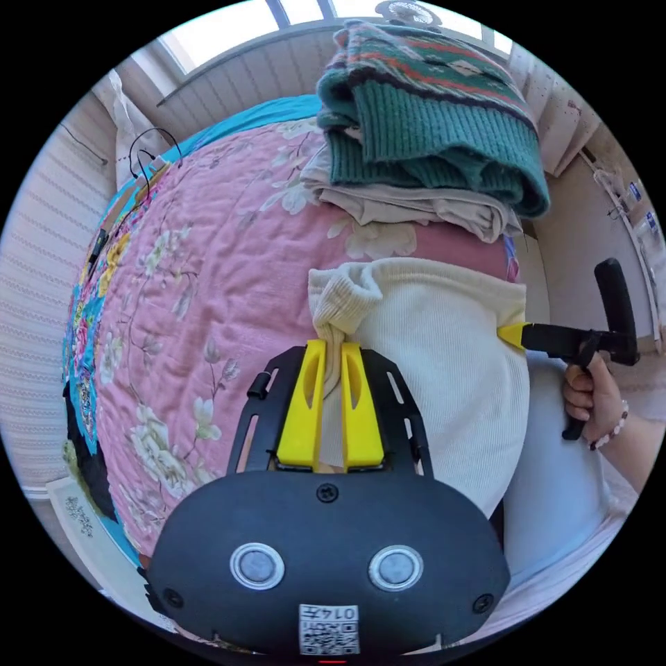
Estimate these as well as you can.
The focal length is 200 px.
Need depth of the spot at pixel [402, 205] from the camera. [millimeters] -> about 182 millimeters
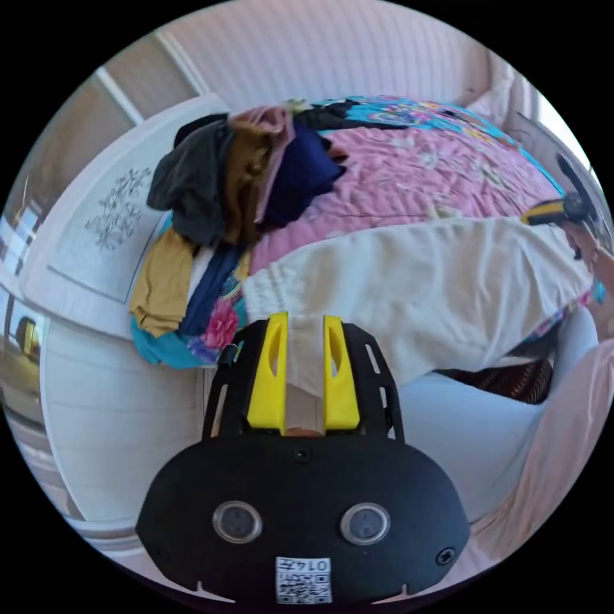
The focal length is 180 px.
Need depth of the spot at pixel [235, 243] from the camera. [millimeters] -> about 360 millimeters
